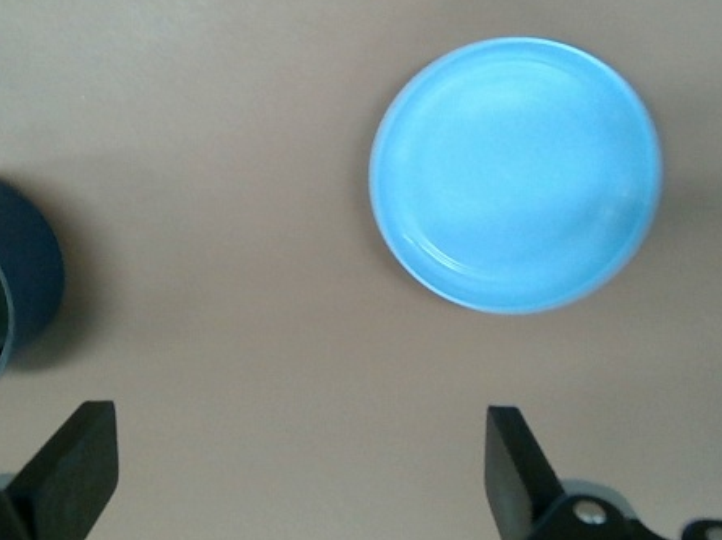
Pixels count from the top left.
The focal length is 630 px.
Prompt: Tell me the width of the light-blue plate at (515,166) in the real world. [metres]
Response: 0.203

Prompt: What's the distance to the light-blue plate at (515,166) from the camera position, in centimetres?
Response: 45.7

